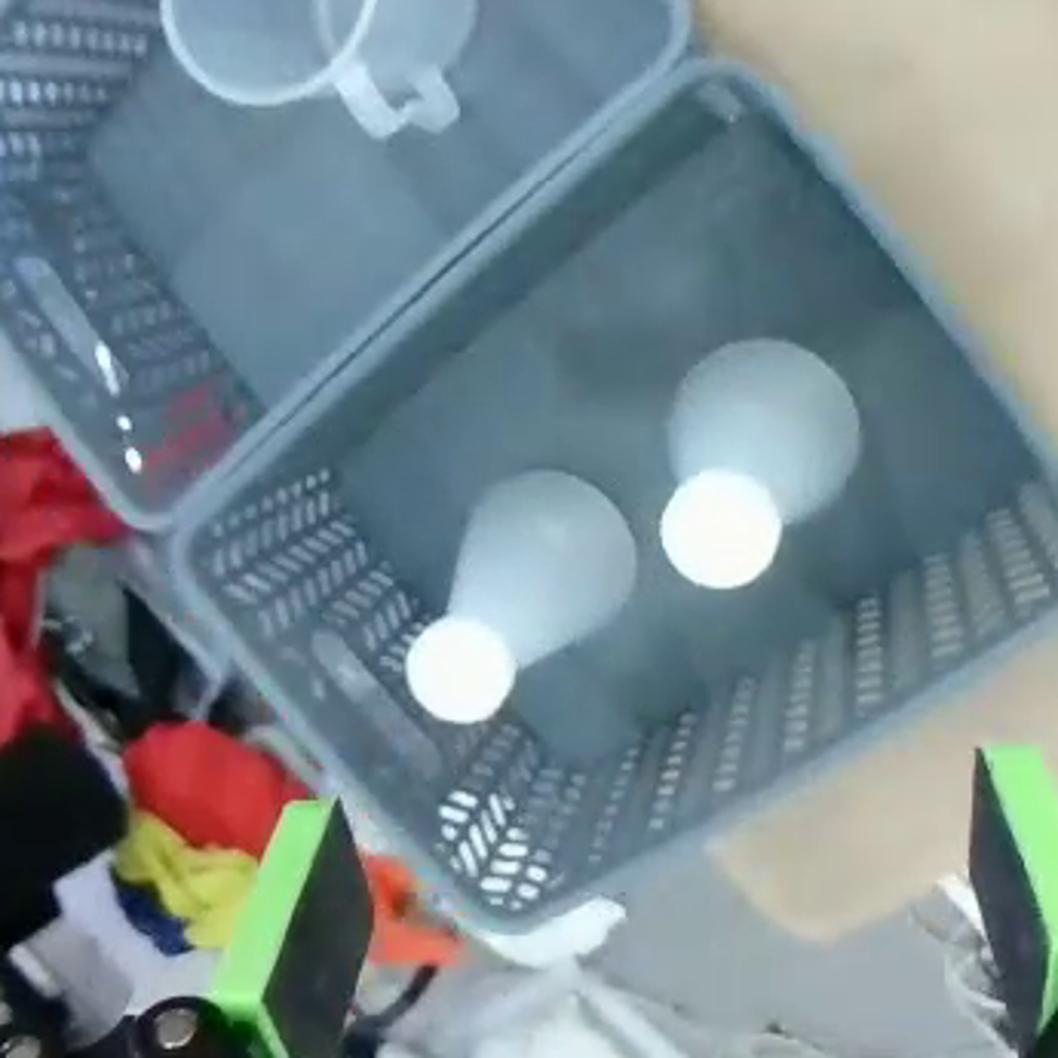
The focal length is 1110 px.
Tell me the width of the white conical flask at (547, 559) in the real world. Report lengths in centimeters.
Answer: 6 cm
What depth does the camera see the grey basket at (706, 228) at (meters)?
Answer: 0.47 m
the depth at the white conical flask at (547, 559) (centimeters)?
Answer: 46 cm
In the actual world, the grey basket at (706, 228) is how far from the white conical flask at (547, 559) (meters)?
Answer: 0.16 m
